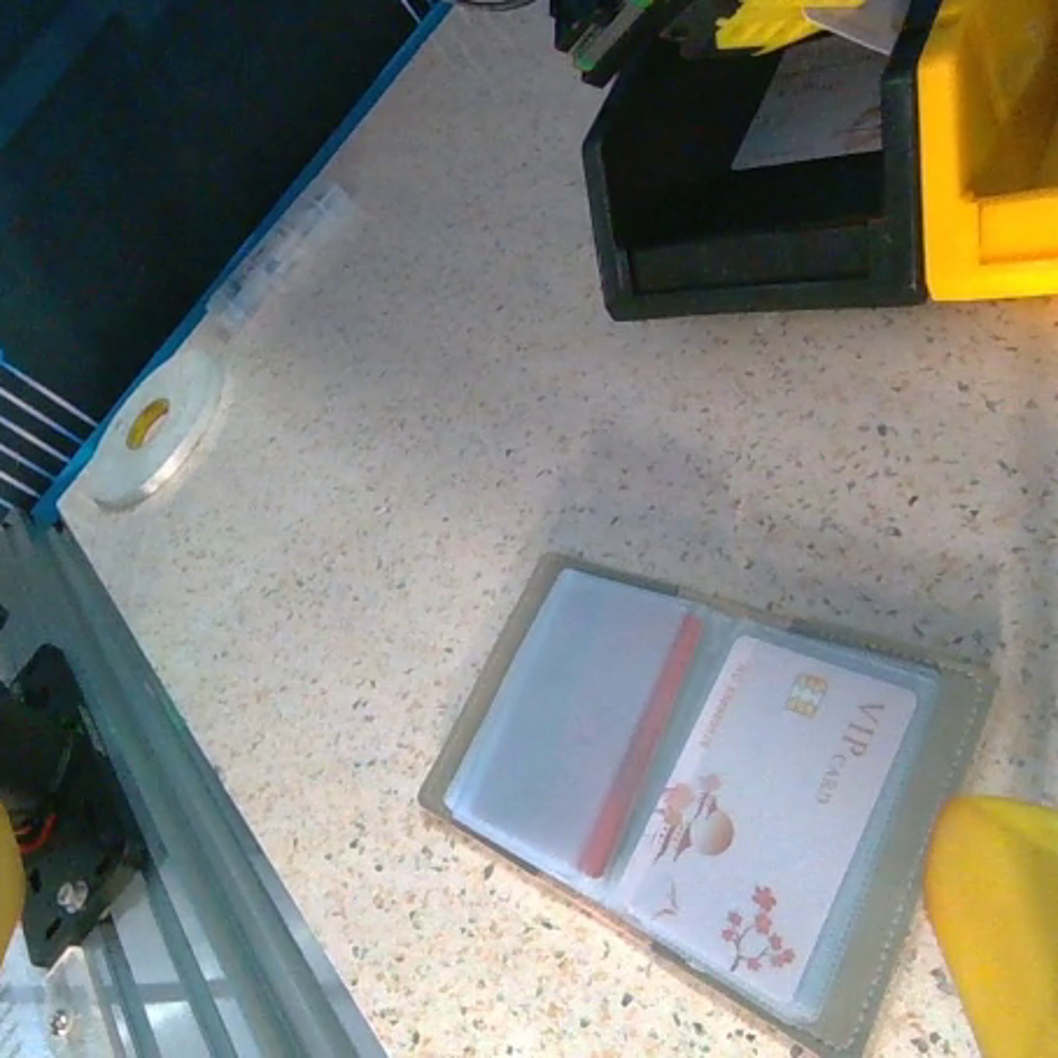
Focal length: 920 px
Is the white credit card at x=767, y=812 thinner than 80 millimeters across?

Yes

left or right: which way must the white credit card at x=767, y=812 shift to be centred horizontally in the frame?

Left

